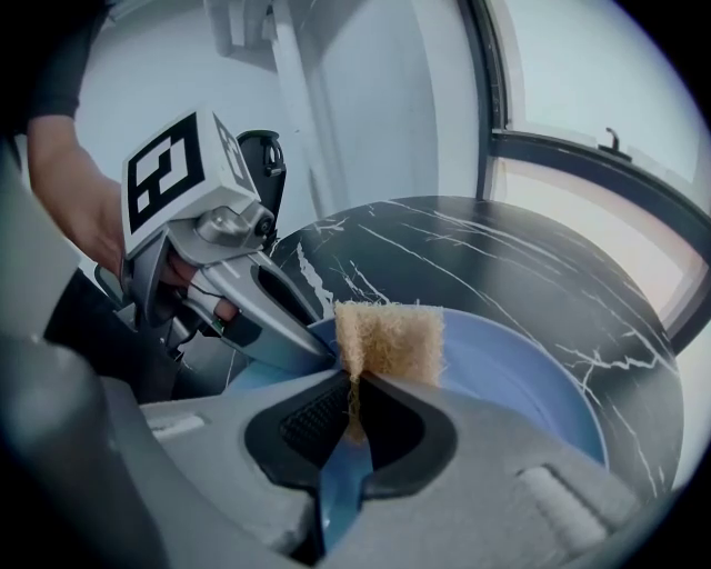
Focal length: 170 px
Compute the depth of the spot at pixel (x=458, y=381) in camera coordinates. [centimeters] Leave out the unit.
9.6
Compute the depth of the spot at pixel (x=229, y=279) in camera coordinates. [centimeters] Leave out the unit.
7.5
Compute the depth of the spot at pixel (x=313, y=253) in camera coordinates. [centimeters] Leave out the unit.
29.8
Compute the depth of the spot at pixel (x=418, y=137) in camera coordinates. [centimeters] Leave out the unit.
41.3
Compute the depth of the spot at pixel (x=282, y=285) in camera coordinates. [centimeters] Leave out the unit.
13.6
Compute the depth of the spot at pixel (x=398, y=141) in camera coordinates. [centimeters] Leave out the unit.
49.3
